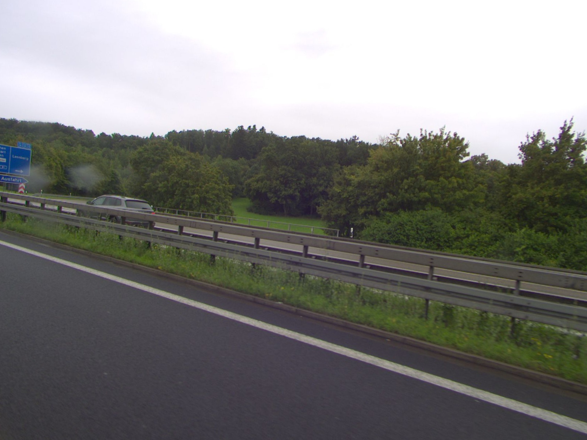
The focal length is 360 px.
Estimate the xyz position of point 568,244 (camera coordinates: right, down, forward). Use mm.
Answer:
(14502, 1265, 18693)

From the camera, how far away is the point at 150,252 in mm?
9749

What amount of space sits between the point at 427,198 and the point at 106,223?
2124 cm

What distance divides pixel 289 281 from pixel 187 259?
9.83ft

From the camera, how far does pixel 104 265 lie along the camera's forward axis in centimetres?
888

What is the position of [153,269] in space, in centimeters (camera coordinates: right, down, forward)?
(-342, 118, 891)

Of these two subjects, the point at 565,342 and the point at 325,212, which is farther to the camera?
the point at 325,212

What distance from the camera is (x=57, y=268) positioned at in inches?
310

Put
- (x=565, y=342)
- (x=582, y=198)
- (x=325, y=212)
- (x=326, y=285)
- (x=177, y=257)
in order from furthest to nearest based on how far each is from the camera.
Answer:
(x=325, y=212) → (x=582, y=198) → (x=177, y=257) → (x=326, y=285) → (x=565, y=342)

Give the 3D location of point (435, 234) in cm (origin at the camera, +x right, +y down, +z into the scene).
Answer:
(898, 90, 2260)

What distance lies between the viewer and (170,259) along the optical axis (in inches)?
351

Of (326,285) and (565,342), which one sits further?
(326,285)

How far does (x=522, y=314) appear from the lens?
5.27 meters

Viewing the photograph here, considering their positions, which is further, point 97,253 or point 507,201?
point 507,201

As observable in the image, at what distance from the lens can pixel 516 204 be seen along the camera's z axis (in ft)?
68.3

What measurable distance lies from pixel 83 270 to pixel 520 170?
24353 mm

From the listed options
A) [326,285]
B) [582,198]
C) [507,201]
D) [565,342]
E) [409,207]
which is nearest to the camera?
[565,342]

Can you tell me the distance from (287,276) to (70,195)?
290ft

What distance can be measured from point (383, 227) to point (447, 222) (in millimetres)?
4090

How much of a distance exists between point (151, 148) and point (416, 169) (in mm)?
33560

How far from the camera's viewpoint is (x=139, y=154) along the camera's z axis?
4681 cm

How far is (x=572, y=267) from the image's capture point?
18.5 m

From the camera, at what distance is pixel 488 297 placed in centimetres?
551
